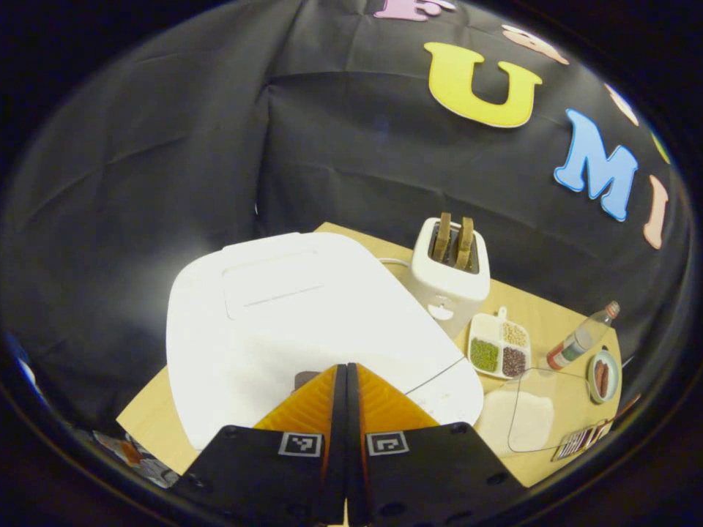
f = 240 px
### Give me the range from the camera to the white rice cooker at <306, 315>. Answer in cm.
Roughly 23.2 cm from the viewpoint.

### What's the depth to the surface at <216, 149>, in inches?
Somewhere near 22.3 in.

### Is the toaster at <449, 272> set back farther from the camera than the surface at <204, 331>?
yes

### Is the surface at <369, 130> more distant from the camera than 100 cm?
no

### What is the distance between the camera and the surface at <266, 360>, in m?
Estimated at 0.185 m.

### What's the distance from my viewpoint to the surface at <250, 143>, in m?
Roughly 0.653 m from the viewpoint.

